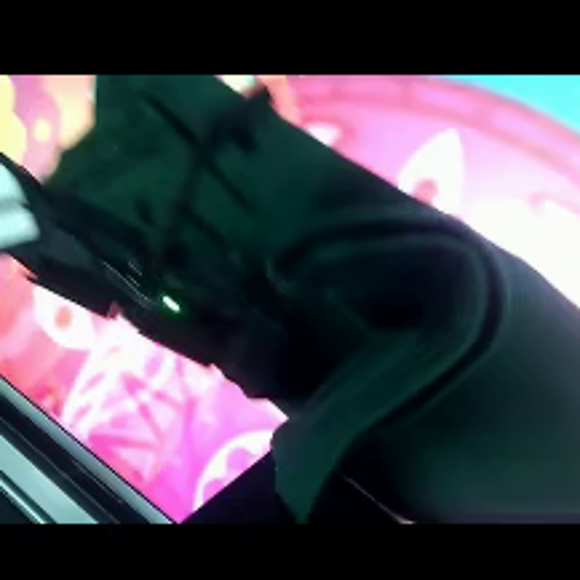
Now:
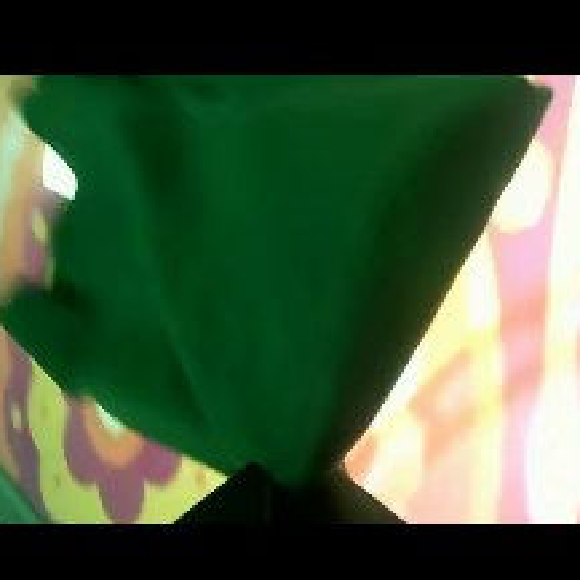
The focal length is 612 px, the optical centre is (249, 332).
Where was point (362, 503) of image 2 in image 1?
on the gripper
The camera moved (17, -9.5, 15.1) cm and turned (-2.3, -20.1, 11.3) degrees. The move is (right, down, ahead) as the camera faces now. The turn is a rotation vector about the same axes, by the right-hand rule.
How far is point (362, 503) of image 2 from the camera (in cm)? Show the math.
Same point in image 1: it moves with the camera, so can't triangulate
Depth by eye ≈ 14.7 cm
